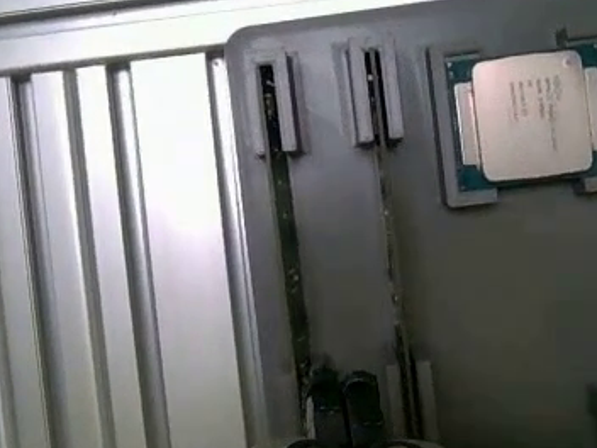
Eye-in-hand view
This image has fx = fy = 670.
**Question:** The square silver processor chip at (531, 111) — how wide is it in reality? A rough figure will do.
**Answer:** approx. 4 cm

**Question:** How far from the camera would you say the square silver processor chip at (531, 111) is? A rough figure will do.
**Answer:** approx. 23 cm

